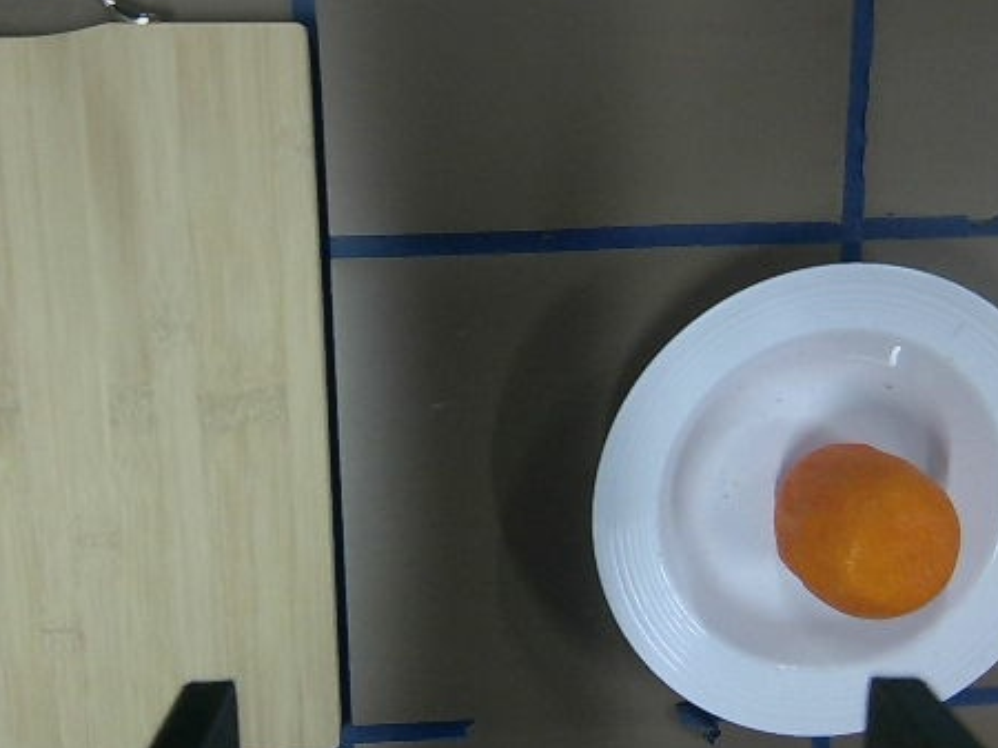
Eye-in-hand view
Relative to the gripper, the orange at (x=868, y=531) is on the right.
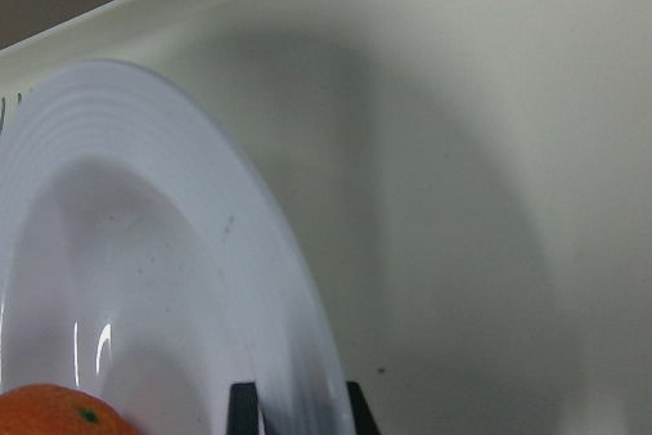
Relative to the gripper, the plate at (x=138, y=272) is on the left.
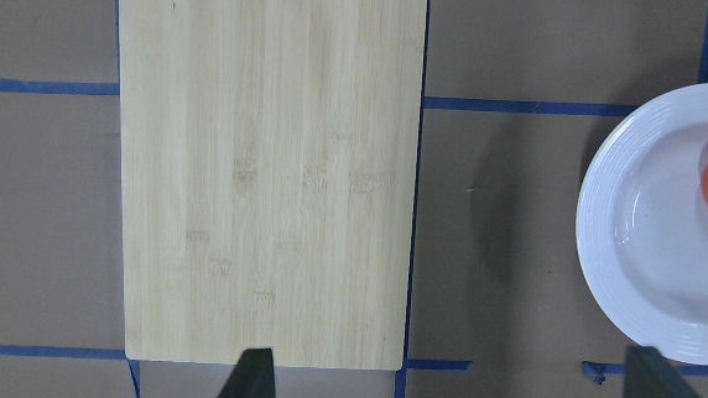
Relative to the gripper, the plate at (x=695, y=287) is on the right.
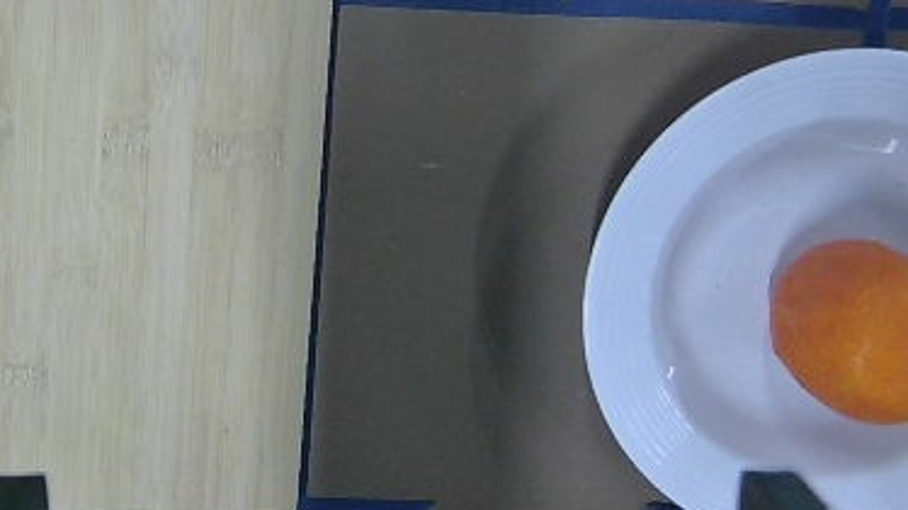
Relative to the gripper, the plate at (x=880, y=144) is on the right.
